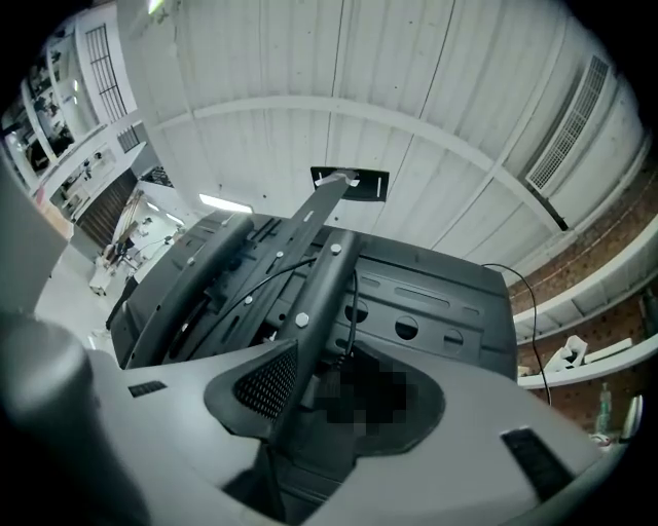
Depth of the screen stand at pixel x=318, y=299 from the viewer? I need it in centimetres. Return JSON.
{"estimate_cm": 15.7}
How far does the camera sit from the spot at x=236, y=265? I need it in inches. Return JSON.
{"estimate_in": 10.4}
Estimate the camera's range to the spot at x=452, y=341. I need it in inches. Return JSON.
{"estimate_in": 6.1}
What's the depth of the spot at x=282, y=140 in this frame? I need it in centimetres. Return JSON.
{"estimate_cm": 142.3}
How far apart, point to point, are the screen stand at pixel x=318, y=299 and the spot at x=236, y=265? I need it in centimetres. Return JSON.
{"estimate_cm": 18.9}
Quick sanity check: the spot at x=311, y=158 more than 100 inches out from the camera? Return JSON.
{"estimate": false}
